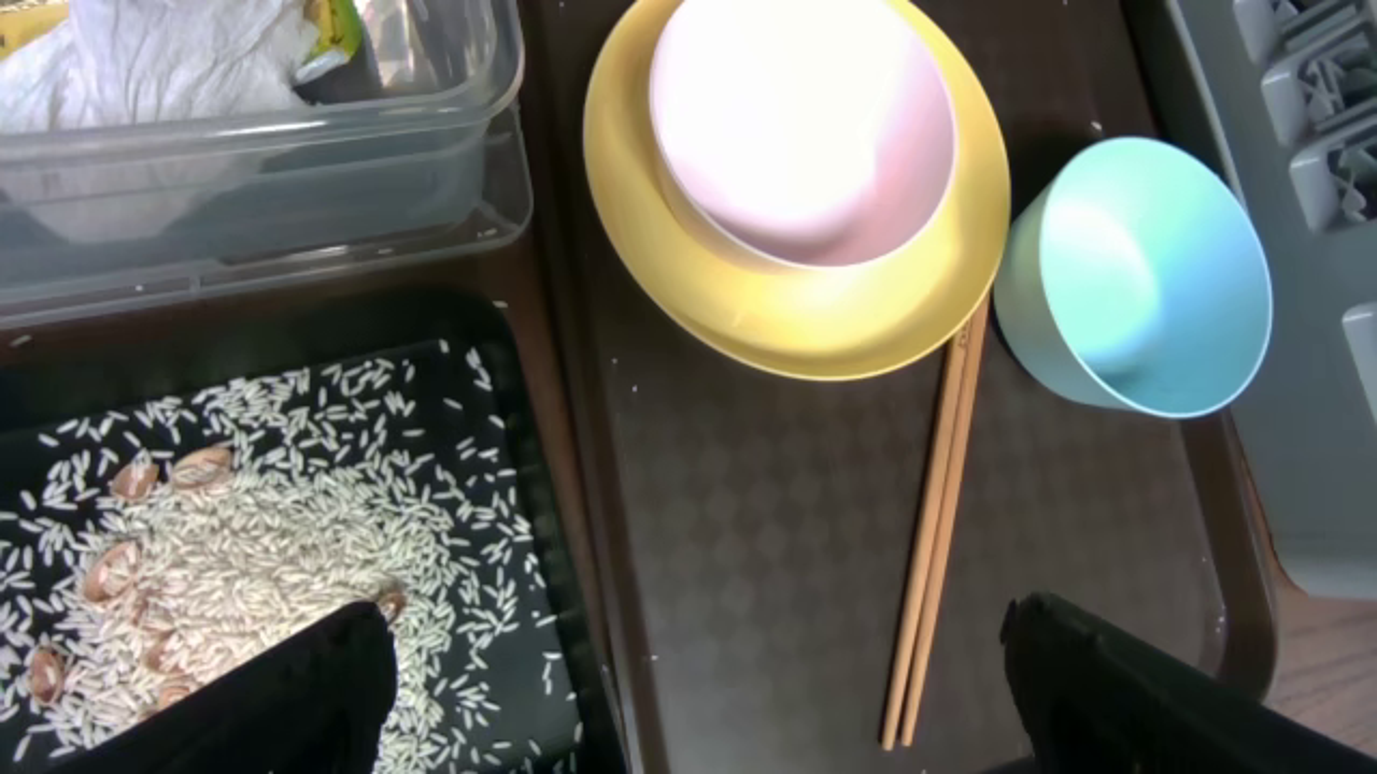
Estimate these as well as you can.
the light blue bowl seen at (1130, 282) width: 0.117 m.
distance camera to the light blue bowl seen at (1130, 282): 0.333 m.
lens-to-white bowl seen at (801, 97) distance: 0.305 m.
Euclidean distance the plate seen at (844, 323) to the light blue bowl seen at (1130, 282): 0.152 m.
